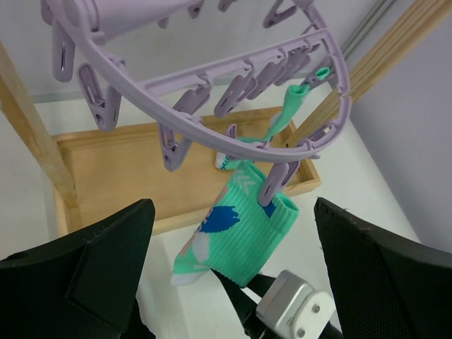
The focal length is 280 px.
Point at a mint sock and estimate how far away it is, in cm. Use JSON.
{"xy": [241, 232], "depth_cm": 29.1}
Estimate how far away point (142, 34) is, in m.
0.58
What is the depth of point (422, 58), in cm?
69.7
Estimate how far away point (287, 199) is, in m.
0.27
